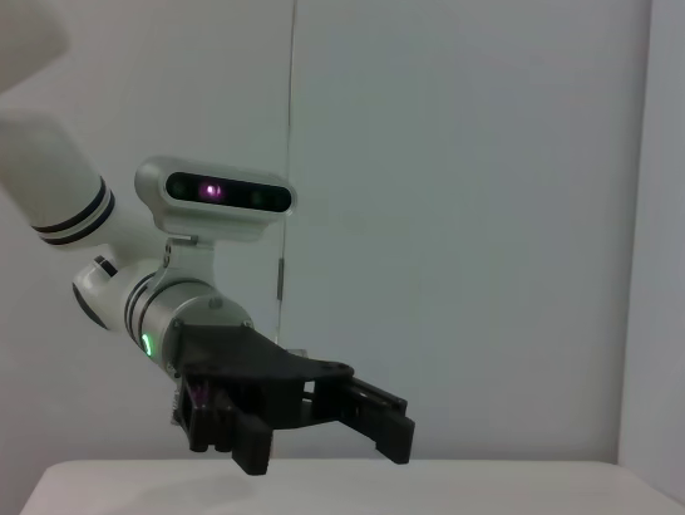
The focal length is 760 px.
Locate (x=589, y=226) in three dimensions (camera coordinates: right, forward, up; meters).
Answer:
(0.278, 0.863, 0.035)

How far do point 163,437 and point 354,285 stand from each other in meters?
0.25

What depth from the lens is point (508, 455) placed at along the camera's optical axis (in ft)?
2.86

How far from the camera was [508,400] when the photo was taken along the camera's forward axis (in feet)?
2.84

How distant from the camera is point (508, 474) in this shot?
81.7 cm

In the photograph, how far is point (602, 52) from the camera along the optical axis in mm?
840

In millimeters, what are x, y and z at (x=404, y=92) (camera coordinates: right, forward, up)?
(65, 798, 174)

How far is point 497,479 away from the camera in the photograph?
0.80 meters

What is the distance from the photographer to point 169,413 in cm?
78.0

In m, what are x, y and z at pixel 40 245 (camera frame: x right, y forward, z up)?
(-0.289, 0.730, 0.011)

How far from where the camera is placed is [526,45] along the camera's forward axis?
0.82 metres

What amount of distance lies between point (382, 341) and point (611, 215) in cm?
29.9

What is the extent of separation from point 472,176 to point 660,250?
8.44 inches

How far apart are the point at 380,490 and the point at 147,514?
8.73 inches

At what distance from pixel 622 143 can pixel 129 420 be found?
24.04 inches

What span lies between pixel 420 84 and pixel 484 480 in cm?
41.6

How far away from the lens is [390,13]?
78.5 cm

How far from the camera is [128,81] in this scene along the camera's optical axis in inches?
28.97
